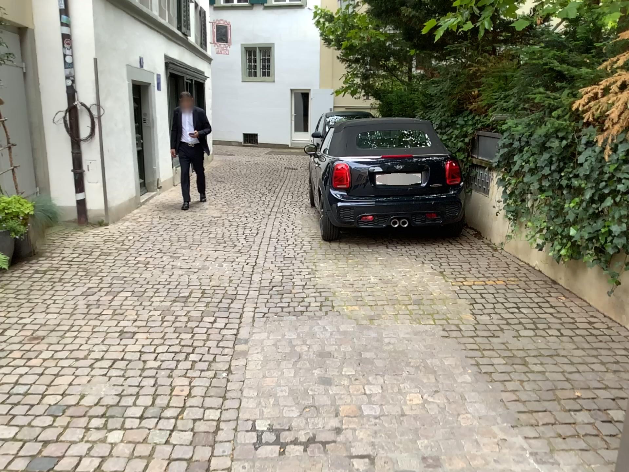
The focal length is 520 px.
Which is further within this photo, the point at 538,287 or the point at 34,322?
the point at 538,287

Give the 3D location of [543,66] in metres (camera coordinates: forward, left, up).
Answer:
(4.31, -1.93, 1.40)

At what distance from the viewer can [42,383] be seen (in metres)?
2.91

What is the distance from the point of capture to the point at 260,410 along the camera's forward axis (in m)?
2.71

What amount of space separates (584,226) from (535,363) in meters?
1.14

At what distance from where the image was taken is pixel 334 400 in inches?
110

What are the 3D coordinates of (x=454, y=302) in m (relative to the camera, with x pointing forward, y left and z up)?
(4.25, -1.19, -0.54)

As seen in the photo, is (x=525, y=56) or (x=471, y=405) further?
(x=525, y=56)

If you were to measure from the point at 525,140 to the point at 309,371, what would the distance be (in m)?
2.90

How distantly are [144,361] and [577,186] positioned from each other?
334 cm

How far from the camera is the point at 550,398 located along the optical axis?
2820mm

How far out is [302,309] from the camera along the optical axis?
13.5 ft

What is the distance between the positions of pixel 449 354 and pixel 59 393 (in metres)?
2.31

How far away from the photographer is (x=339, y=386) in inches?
116

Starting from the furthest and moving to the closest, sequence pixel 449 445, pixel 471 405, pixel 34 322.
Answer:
pixel 34 322 → pixel 471 405 → pixel 449 445

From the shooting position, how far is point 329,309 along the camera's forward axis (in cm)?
412

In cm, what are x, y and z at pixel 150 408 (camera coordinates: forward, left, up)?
(270, 83, -89)

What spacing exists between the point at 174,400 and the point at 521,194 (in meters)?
3.45

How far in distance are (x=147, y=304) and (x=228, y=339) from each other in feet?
3.12

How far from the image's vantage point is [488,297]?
14.3ft

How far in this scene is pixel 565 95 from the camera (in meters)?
3.93

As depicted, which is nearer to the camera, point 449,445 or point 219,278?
point 449,445

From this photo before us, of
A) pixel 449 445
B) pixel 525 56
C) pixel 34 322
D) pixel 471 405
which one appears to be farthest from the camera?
pixel 525 56
